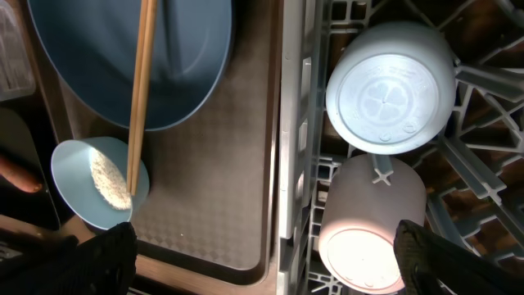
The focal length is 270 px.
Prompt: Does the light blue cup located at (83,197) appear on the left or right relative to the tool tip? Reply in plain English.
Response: To reach the light blue cup located at (83,197), the hand has to go left.

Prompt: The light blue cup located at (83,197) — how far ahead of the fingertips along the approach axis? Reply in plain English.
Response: Projected onto the approach axis, the distance from the fingertips to the light blue cup located at (83,197) comes to 19.7 cm.

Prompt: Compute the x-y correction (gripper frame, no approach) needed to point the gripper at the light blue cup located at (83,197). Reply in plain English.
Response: The sideways and vertical offset from the gripper's axis to the light blue cup located at (83,197) is 22.0 cm to the left and 12.2 cm down.

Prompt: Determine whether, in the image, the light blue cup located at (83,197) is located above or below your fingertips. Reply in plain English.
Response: In the image, the light blue cup located at (83,197) is above the fingertips.

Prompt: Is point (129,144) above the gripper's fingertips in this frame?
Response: Yes.

